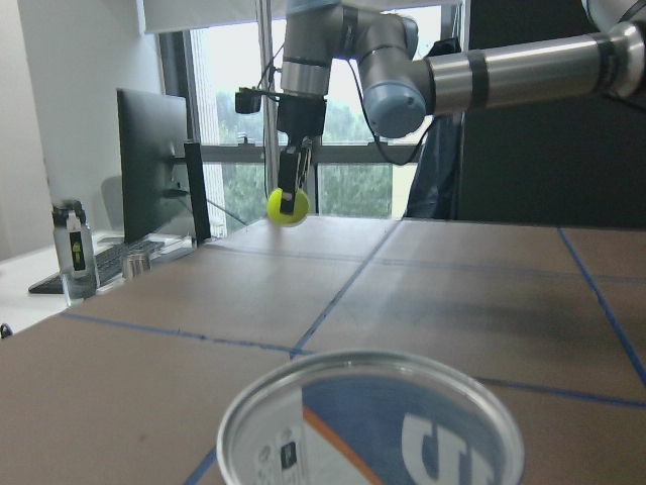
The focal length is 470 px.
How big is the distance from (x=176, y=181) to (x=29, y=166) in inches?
49.56

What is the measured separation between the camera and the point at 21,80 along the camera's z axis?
198.3 cm

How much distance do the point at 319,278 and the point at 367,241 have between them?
0.269 metres

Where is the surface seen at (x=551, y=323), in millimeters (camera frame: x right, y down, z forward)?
(322, 111, 663)

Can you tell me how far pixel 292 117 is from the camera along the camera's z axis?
653mm

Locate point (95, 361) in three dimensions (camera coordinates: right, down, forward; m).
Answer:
(-0.288, 0.146, 0.592)

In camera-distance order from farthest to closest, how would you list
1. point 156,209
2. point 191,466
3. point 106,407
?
point 156,209 > point 106,407 > point 191,466

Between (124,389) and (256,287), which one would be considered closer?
(124,389)

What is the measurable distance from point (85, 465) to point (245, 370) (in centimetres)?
19.5

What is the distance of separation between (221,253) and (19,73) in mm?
1586

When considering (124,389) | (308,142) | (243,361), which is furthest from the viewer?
(308,142)

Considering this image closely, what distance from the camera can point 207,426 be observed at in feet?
1.513

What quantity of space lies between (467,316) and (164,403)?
434 mm

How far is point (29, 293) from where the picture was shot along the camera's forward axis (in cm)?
109.5

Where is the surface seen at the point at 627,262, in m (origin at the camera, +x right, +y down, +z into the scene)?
(0.592, 0.033, 0.912)

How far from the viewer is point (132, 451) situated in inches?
16.89

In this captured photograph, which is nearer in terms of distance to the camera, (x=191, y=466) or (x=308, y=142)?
(x=191, y=466)

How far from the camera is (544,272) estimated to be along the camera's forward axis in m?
0.869

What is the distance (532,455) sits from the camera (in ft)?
1.345

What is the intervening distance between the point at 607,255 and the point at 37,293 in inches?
49.43

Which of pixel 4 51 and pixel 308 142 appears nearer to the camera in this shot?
pixel 308 142

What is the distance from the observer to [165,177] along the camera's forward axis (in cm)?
116.5

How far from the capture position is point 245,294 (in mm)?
804
